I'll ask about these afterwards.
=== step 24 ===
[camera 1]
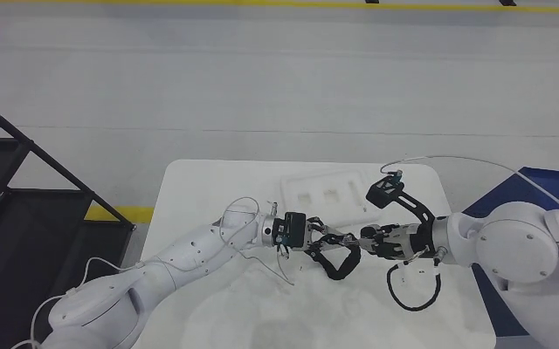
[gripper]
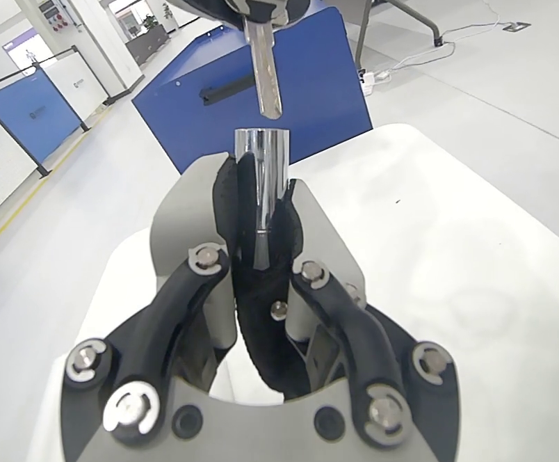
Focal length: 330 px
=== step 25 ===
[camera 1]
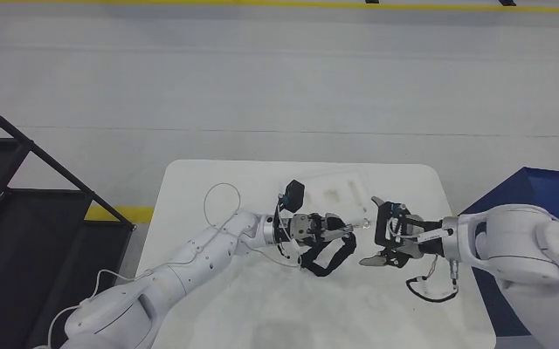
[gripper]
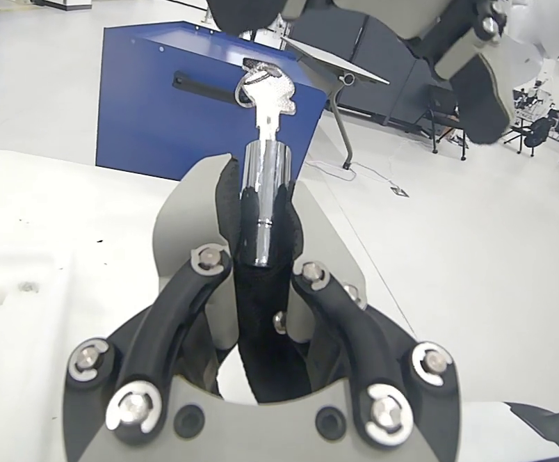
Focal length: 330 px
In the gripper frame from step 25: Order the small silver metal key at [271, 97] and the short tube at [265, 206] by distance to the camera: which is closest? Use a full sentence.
Checking the small silver metal key at [271, 97] against the short tube at [265, 206], the one with less depth is the short tube.
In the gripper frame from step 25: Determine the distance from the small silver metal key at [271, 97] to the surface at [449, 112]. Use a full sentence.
The estimated distance from the surface at [449, 112] to the small silver metal key at [271, 97] is 499.3 cm.
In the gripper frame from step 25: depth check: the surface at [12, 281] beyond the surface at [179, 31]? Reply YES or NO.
NO
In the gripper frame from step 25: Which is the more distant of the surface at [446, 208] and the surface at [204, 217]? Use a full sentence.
Between the surface at [204, 217] and the surface at [446, 208], the one that lies farther from the camera is the surface at [446, 208].
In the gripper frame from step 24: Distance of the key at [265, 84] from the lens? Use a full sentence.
Looking through the camera, the key at [265, 84] is about 11.5 cm away.
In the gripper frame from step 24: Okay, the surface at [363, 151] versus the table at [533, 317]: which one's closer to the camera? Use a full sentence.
Checking the surface at [363, 151] against the table at [533, 317], the one with less depth is the table at [533, 317].
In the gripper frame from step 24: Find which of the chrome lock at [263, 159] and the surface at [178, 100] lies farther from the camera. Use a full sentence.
Looking at the chrome lock at [263, 159] and the surface at [178, 100], the one further back is the surface at [178, 100].
